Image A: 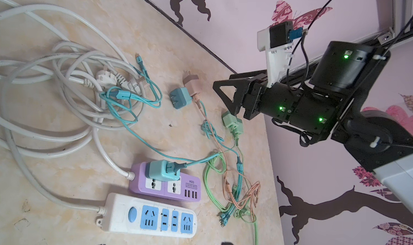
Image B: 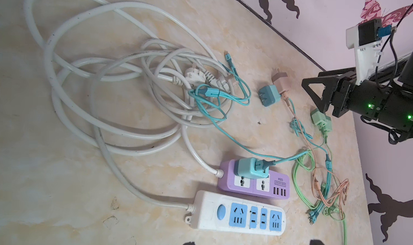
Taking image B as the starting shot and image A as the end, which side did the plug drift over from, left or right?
Right.
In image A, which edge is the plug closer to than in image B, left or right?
Left.
